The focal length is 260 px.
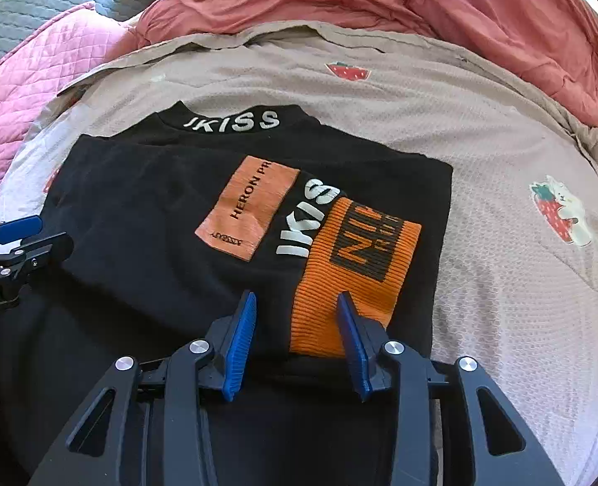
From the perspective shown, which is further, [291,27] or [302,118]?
[291,27]

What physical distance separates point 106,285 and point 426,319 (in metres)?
0.175

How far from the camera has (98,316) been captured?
119 mm

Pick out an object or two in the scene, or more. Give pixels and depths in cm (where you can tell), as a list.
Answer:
- strawberry sheet (506, 136)
- orange cuff (352, 269): 12.6 cm

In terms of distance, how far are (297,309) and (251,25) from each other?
0.499m

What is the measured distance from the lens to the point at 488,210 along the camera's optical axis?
0.163 m

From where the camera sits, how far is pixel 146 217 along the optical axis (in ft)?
0.483

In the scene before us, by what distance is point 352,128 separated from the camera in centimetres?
21.4

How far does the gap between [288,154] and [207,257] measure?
0.327ft

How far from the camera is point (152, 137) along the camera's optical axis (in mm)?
206

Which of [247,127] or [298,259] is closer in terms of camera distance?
[298,259]

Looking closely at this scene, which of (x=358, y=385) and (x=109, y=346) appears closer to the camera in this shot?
(x=358, y=385)

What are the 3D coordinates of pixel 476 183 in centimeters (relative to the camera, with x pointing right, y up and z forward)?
(15.2, 5.0, 17.7)

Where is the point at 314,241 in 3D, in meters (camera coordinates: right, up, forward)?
(0.008, 0.001, 0.136)

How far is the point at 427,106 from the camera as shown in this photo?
23.1 centimetres

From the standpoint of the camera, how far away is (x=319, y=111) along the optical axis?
22.5cm

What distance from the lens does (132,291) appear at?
0.370ft

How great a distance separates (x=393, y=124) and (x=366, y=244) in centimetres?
15.5
